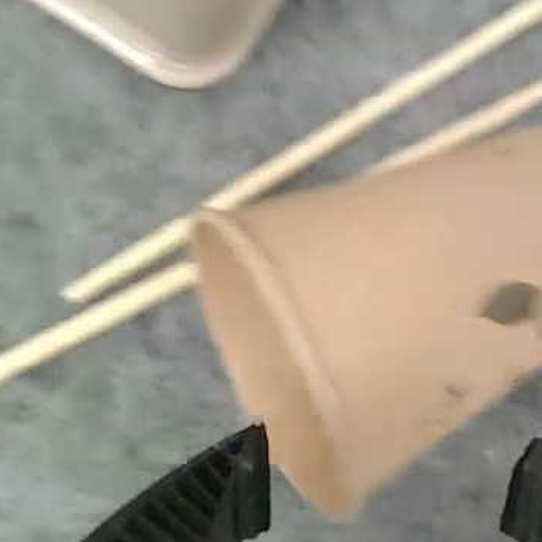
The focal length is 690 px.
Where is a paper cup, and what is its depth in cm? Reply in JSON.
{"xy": [417, 296], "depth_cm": 13.0}
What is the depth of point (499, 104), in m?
0.203
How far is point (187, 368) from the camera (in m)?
0.187
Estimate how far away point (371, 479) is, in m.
0.135
